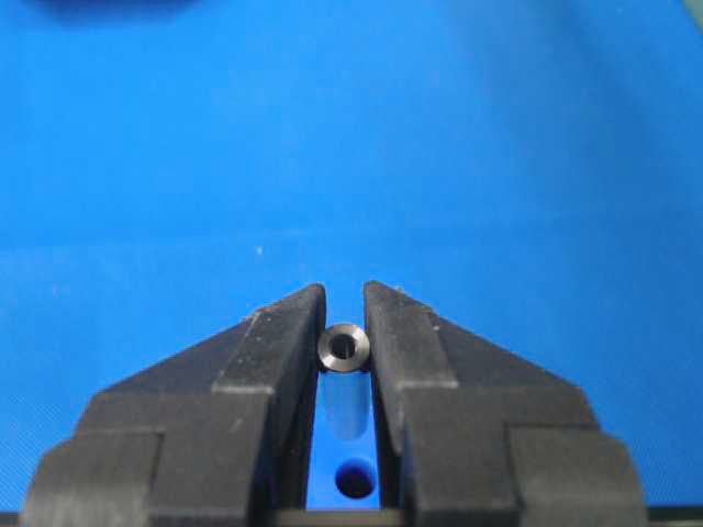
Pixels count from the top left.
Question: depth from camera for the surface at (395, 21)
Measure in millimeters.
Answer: Roughly 425mm.

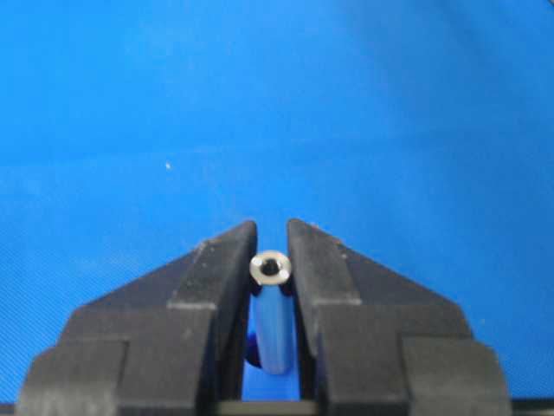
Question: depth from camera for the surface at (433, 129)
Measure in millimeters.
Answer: Roughly 305mm.

